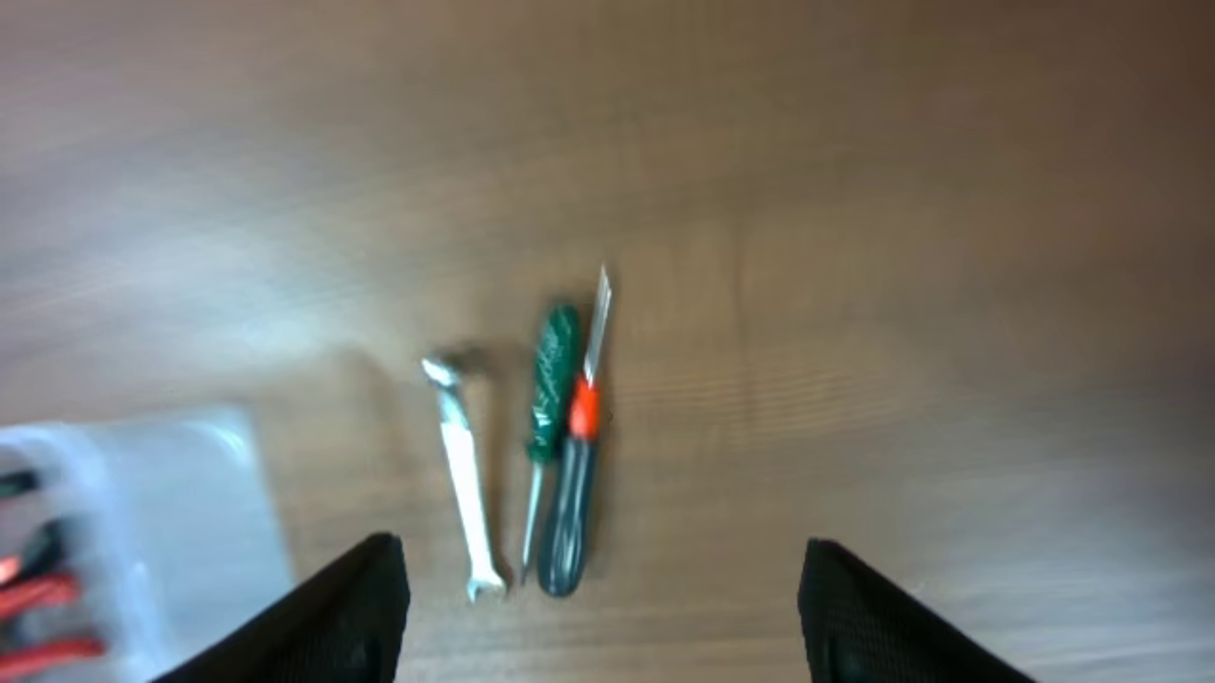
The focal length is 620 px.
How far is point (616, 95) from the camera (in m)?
0.279
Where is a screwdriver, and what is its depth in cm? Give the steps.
Location: (562, 543)
Edges: (557, 596), (603, 270)
Span in pixels = sqrt((603 - 557)**2 + (596 - 270)**2) = 329 px
Physical span ~ 15.6 cm
Depth = focal length * physical span / span in pixels = 620 * 15.6 / 329 = 29.4 cm
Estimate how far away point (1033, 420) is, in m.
0.271
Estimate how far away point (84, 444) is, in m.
0.321
